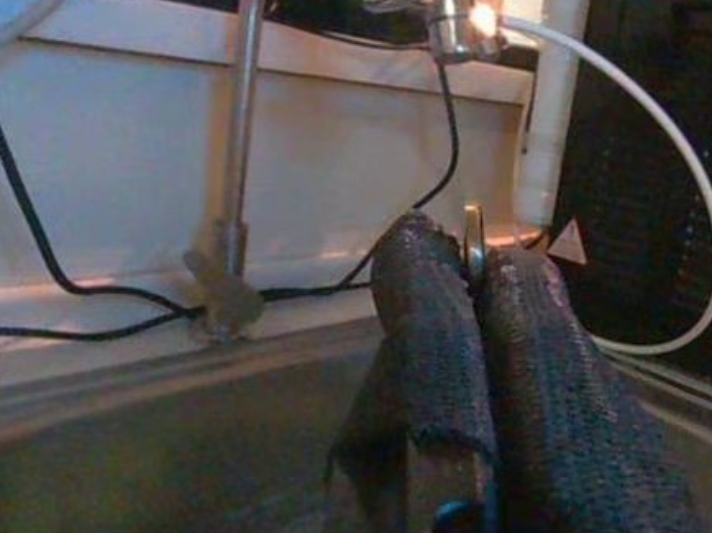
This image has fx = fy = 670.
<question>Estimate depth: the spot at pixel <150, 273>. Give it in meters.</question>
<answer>0.486 m</answer>
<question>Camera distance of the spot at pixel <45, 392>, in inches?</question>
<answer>15.7 in</answer>
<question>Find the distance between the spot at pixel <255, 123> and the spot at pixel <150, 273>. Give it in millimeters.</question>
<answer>134 mm</answer>
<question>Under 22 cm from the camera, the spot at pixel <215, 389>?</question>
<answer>no</answer>
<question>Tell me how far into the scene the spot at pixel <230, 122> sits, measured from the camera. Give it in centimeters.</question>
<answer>43.1 cm</answer>
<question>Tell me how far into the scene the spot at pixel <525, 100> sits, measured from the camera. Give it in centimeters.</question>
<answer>68.6 cm</answer>
